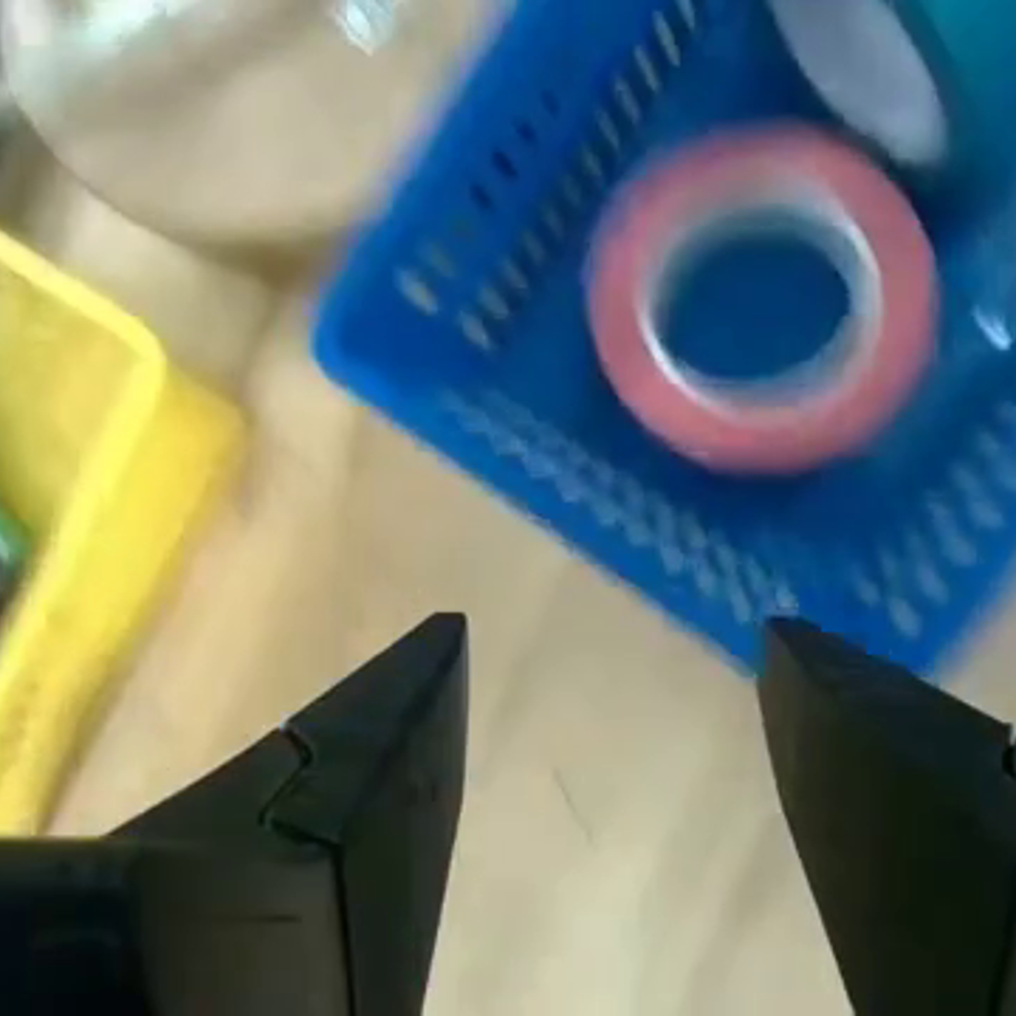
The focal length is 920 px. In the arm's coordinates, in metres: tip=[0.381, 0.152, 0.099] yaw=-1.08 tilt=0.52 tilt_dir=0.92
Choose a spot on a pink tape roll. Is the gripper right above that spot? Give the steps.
Pink tape roll: pixel (760, 294)
Going straight down, the gripper lands at: (680, 656)
Offset right in the image ≈ 0.018 m
Offset up in the image ≈ 0.068 m
Image right, in the arm's axes = (cos(yaw), sin(yaw)) = (cos(-1.08), sin(-1.08)) = (0.471, -0.882)
Image up, in the arm's axes = (-sin(yaw), cos(yaw)) = (0.882, 0.471)
Move = offset right × image right + offset up × image up = 0.018 × (0.471, -0.882) + 0.068 × (0.882, 0.471) = (0.068, 0.016) m
Goal = tip + move = (0.381, 0.152) + (0.068, 0.016) = (0.449, 0.168) m
Distance to move = √(0.068² + 0.016²) = 0.070 m
Lined up (within 0.02 m)? 0.070 ≥ 0.02, so no
